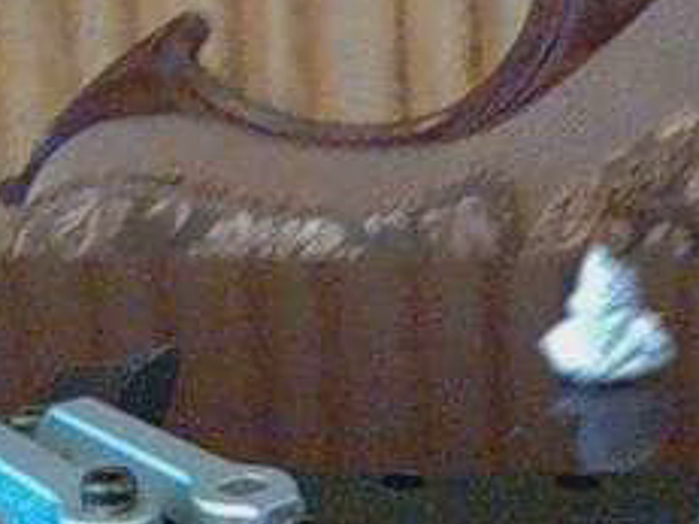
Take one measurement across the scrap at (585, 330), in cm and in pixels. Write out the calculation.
Physical span: about 4.5 cm
Endpoints: (542, 355), (643, 299)
Span in pixels = sqrt((643 - 542)^2 + (355 - 299)^2) = 115 px
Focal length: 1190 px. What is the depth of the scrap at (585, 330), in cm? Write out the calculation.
Depth = focal length * physical span / span in pixels = 1190 * 4.5 / 115 = 46.6 cm
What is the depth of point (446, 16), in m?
2.34
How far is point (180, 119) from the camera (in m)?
1.88
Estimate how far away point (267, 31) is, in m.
2.40
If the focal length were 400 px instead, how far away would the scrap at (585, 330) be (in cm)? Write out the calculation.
Depth = focal length * physical span / span in pixels = 400 * 4.5 / 115 = 15.7 cm
